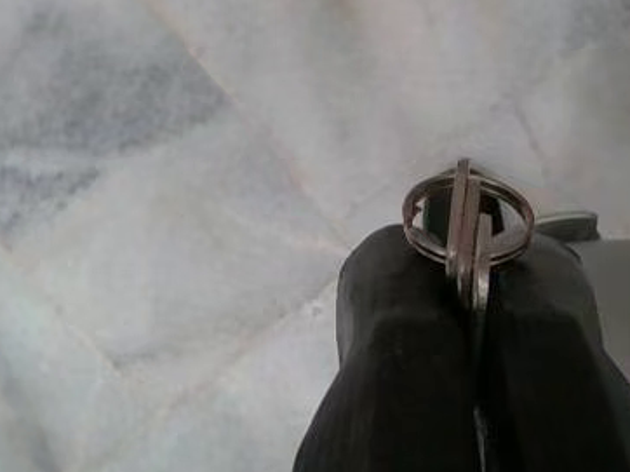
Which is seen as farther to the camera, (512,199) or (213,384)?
(213,384)

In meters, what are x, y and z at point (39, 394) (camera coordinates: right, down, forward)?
(-0.263, 0.152, 0.704)

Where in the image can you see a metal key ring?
[467, 213]

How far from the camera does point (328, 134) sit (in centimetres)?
61.2

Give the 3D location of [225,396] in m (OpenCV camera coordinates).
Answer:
(-0.084, 0.151, 0.674)

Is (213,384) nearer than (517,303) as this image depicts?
No

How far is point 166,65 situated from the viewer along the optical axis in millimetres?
624

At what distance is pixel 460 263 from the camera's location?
3.07 inches

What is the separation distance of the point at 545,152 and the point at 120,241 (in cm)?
39.0

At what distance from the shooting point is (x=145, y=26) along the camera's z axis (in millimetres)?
621

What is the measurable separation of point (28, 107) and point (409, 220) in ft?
2.063

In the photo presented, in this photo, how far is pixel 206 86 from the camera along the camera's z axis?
622 millimetres

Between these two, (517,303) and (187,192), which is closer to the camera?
(517,303)

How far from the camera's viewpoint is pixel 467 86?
58.6 centimetres

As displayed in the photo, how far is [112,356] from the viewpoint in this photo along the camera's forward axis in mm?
684

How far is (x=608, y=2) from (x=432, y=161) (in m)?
0.199

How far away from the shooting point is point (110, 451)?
70.3cm

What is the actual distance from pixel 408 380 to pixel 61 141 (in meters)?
0.641
